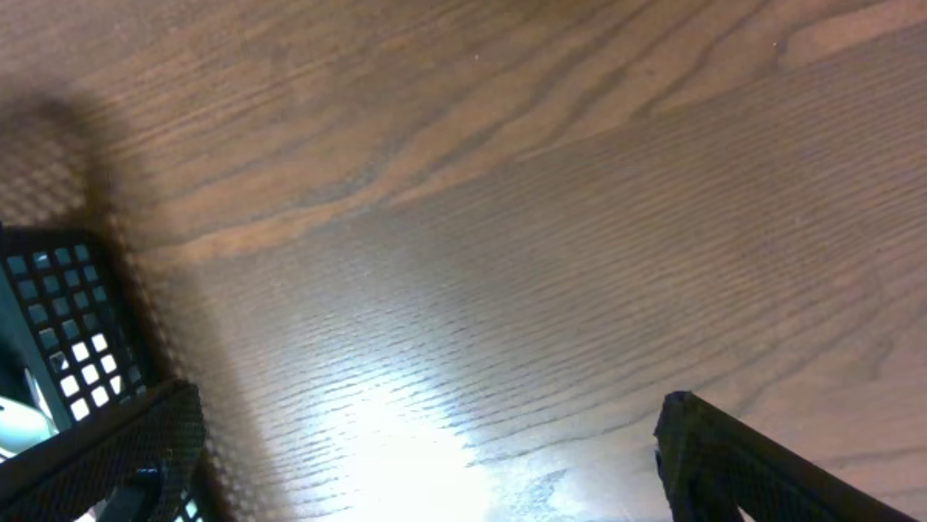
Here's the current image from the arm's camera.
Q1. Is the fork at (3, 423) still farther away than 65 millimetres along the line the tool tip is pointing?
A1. Yes

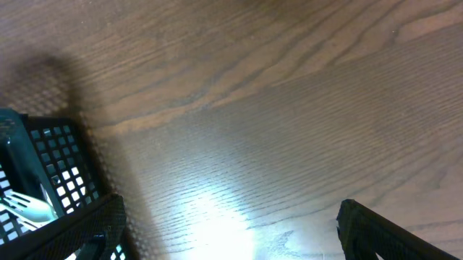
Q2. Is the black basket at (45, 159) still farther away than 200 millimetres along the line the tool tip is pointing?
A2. No

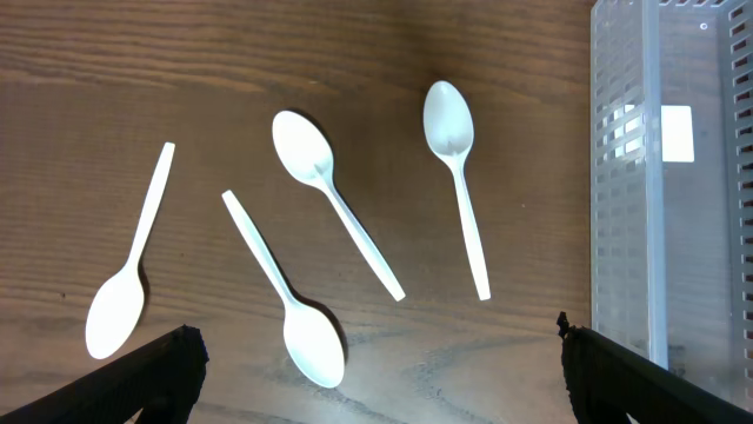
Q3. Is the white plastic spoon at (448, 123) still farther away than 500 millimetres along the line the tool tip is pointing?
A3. No

